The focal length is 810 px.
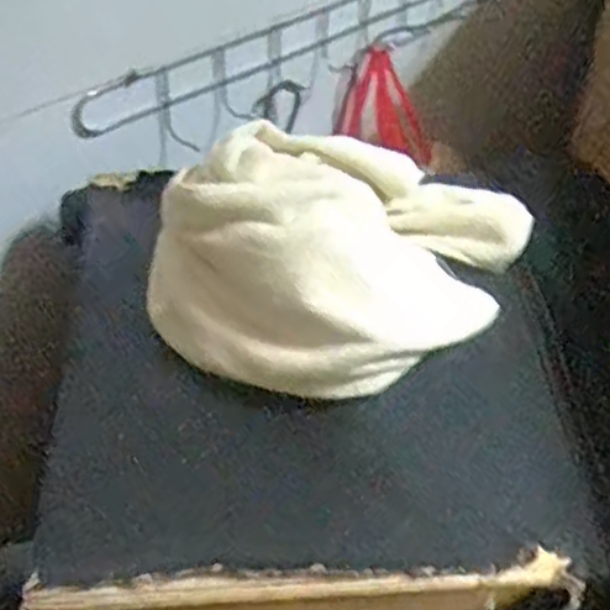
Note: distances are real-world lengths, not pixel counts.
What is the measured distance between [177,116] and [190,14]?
8.1 cm

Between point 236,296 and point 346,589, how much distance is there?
0.153m

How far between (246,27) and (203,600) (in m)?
0.467

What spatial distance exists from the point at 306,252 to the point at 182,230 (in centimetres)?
6.9

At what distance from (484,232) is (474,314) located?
69 mm

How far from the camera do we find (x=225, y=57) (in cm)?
66.0

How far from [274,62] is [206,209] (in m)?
0.324

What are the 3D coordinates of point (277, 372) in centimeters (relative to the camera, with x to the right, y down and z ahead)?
(-1.4, 3.4, 41.5)

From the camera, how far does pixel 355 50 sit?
770mm

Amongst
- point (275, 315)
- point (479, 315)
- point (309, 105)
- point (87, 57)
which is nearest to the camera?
point (275, 315)

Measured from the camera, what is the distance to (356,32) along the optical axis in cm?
76.3

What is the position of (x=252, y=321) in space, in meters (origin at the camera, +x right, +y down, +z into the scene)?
(-0.027, 0.009, 0.419)

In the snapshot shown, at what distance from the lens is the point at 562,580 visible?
0.376 m

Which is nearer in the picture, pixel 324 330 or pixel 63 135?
pixel 324 330

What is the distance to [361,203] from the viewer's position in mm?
443

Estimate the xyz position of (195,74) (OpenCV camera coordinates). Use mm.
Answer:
(-86, -182, 644)

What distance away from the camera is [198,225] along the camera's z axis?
42.2 centimetres

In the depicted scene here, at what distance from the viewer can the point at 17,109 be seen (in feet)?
1.766

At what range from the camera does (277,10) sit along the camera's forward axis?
2.235ft

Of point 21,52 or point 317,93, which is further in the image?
point 317,93

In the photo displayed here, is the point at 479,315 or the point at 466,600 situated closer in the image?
the point at 466,600

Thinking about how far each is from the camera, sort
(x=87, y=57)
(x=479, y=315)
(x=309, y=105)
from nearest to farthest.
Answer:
(x=479, y=315)
(x=87, y=57)
(x=309, y=105)

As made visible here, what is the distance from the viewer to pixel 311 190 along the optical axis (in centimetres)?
41.3
